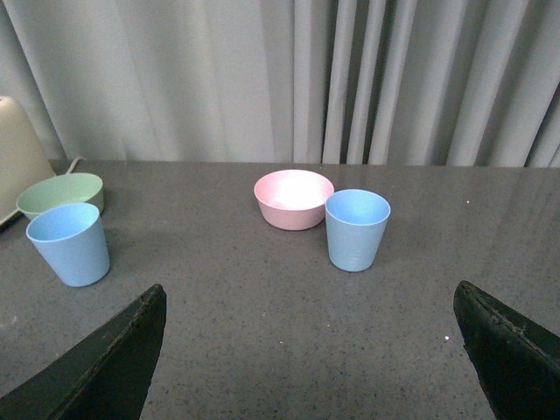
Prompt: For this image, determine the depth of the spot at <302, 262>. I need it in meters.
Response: Its depth is about 0.455 meters.

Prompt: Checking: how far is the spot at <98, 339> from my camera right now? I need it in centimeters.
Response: Around 7.4 centimeters.

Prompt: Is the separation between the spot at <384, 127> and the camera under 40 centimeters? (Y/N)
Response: N

